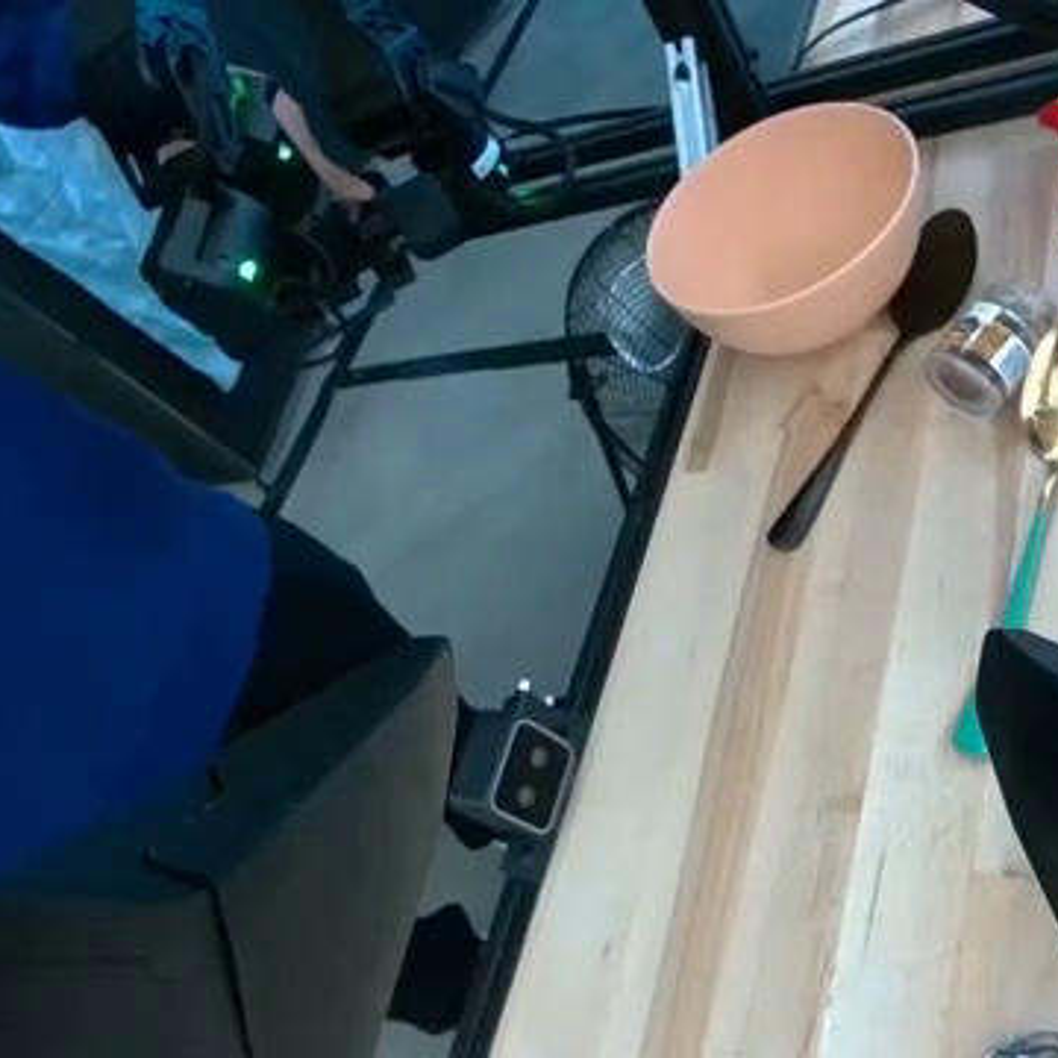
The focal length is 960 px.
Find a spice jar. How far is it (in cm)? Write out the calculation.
Pixel: (977, 362)
Endpoints: (955, 406), (1023, 286)
Apparent span = √((1023 − 955)² + (406 − 286)²) = 138 px
Actual span ≈ 6.2 cm
Depth = focal length × actual span ÷ apparent span = 960 × 6.2 ÷ 138 = 43.1 cm
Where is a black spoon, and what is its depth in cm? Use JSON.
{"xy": [936, 283], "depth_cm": 49.5}
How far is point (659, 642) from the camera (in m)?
0.48
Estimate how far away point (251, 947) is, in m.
0.06
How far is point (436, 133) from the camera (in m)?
0.70
